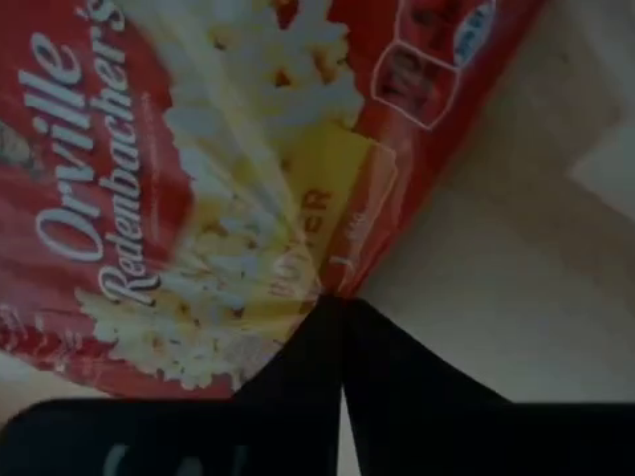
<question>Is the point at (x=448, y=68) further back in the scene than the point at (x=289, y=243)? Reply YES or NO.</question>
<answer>NO</answer>
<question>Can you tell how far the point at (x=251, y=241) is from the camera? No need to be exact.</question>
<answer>97 mm</answer>
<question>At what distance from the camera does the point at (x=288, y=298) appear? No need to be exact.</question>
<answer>102 mm</answer>
